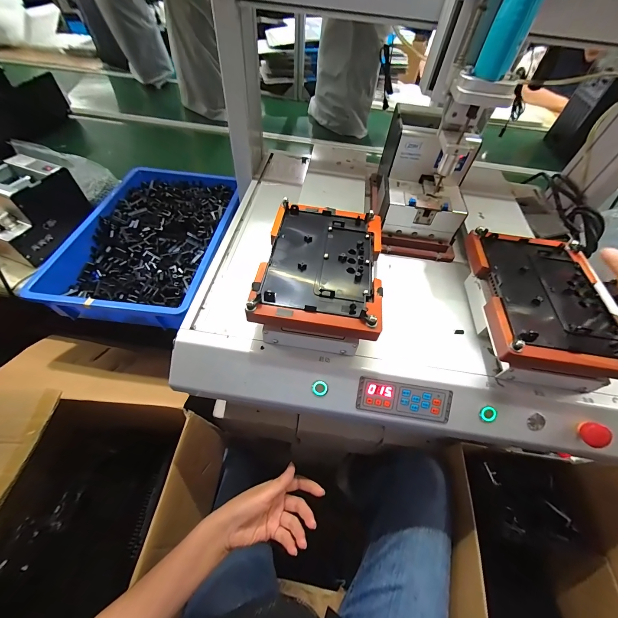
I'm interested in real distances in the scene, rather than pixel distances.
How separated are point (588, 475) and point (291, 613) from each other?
0.538 meters

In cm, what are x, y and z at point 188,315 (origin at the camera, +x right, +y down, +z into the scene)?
(-16.8, 0.9, 39.1)

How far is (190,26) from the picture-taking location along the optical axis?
950 millimetres

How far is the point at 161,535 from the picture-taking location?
42.6 cm

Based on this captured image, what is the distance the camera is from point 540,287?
373mm

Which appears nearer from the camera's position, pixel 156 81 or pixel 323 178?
pixel 323 178

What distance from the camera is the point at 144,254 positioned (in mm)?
620

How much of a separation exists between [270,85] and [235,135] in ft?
3.466

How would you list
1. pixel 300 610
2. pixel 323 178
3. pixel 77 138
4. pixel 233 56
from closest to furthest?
pixel 300 610, pixel 233 56, pixel 323 178, pixel 77 138

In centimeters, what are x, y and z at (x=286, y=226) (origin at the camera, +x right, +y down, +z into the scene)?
(-3.4, -12.3, 41.7)

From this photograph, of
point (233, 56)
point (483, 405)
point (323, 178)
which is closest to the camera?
point (483, 405)

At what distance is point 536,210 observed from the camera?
58.2 cm

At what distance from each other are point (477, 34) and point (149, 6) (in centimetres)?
145.2

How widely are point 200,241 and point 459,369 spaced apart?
56.4 cm

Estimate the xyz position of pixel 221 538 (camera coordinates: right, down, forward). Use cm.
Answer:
(-12.1, 31.7, 38.7)

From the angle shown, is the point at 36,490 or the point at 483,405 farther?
the point at 36,490

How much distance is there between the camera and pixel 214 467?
587mm

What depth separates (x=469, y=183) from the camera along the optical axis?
23.80 inches

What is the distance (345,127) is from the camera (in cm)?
111.6

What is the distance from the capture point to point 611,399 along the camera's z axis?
0.357 metres

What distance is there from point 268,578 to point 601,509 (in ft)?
1.925

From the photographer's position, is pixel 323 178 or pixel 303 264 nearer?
pixel 303 264

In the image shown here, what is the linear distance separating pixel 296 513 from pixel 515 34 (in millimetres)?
633
